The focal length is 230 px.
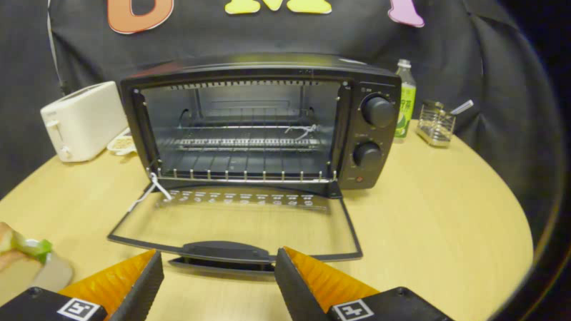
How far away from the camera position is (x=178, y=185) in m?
0.308

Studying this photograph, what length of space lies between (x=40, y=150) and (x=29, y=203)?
538 mm

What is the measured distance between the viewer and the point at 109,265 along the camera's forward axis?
18.0 cm

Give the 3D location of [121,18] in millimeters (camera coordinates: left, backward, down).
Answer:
(500, -505, -579)

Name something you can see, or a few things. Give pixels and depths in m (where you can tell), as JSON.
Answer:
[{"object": "toaster oven", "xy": [261, 120], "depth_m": 0.474}, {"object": "food", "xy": [9, 262]}, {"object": "white toaster", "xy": [83, 120], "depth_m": 0.334}, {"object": "table", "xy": [439, 239]}, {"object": "bottle", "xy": [406, 98], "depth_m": 0.430}]

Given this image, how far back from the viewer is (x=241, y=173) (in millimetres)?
314

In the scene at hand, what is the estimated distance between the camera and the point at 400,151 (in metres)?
0.490

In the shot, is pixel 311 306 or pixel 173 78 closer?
pixel 311 306

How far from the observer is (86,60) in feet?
1.765

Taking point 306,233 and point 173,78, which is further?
point 306,233

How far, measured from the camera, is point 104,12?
1.544ft

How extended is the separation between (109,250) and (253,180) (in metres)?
0.217

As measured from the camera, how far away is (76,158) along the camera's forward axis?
1.188 ft

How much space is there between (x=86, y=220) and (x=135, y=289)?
0.268m

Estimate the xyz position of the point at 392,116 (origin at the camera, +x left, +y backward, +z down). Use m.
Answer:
(-0.131, -0.256, -0.059)

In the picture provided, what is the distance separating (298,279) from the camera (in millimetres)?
105

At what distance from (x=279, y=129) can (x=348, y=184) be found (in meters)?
0.202
